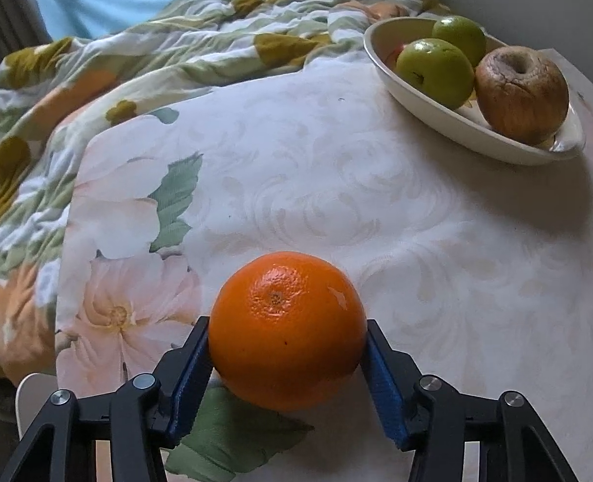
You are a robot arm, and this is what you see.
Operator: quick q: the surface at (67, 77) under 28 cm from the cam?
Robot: No.
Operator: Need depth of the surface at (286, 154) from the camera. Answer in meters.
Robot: It's 0.178 m away.
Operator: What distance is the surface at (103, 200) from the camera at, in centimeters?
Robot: Roughly 17.1 cm from the viewpoint.
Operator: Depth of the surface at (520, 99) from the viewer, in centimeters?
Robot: 12.6 cm or so.
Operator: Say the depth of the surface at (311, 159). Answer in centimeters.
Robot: Close to 17.4 cm.
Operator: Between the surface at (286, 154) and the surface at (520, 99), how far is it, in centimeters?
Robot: I get 15.1 cm.
